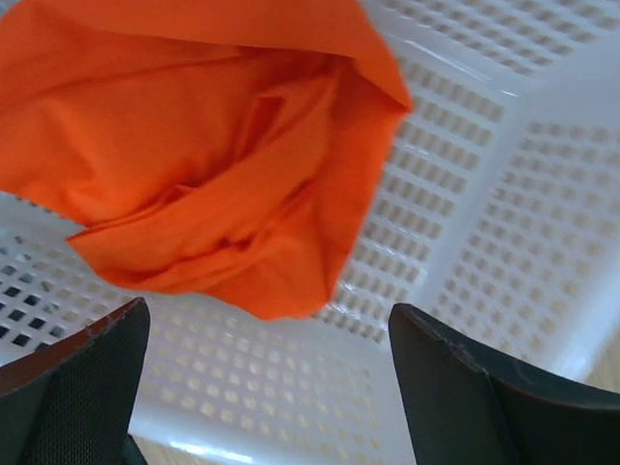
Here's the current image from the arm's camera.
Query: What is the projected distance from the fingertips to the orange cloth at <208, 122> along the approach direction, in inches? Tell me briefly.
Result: 4.0 in ahead.
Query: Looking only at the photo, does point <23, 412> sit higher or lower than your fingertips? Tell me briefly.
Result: In the photo, point <23, 412> appears lower than the fingertips.
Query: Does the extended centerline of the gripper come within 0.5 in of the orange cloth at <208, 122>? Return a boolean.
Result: False
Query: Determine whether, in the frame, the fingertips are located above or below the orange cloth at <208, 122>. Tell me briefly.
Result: The fingertips appear below the orange cloth at <208, 122> in the frame.
